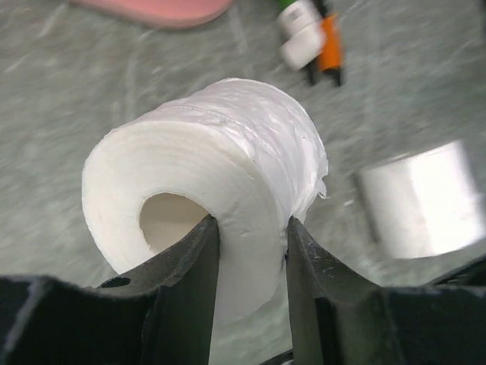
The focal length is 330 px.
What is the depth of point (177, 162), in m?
0.128
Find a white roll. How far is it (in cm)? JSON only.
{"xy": [221, 155], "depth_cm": 12.2}
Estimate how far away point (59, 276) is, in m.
0.285
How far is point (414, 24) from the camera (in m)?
0.481
